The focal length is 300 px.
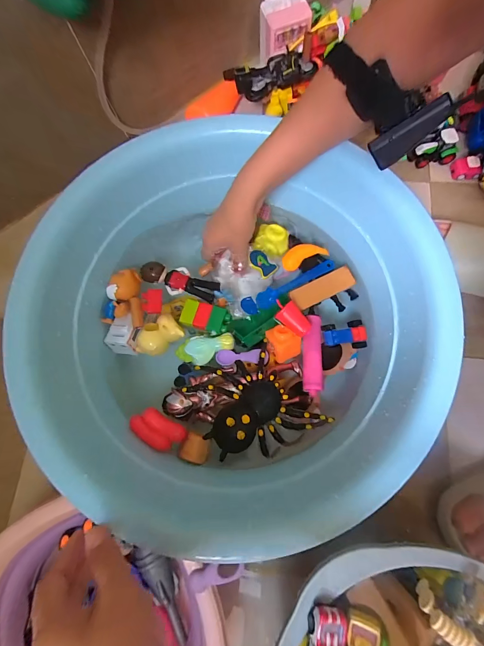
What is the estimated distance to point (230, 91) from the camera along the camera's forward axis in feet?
1.778

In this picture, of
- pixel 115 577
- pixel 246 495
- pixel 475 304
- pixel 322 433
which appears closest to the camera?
pixel 115 577

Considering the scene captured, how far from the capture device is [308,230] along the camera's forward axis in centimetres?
43.3

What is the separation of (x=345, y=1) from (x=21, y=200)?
0.759m

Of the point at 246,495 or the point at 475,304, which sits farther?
the point at 475,304

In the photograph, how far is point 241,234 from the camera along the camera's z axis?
1.256 feet

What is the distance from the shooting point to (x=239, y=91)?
1.721 feet

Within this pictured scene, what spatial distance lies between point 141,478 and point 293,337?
0.229 m

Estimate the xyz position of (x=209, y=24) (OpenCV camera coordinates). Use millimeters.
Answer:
(-53, -477, 466)

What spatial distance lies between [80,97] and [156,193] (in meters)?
0.219

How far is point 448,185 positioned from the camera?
503 mm

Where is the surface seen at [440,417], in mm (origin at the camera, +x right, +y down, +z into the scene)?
(175, 83, 264)

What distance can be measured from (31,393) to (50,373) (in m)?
0.029

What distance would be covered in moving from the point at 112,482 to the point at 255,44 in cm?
76.6

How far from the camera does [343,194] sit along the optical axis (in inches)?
14.49

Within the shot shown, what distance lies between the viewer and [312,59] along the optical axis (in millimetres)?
499

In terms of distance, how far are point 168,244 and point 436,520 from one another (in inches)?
20.47

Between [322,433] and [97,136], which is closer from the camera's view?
[322,433]

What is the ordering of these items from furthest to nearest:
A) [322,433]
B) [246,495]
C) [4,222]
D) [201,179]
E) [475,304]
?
1. [4,222]
2. [475,304]
3. [201,179]
4. [322,433]
5. [246,495]

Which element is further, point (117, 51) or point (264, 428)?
point (117, 51)

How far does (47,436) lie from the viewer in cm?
29.0

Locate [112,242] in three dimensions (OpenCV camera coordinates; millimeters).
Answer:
(-171, -107, 396)

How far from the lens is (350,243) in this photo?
39.6 cm
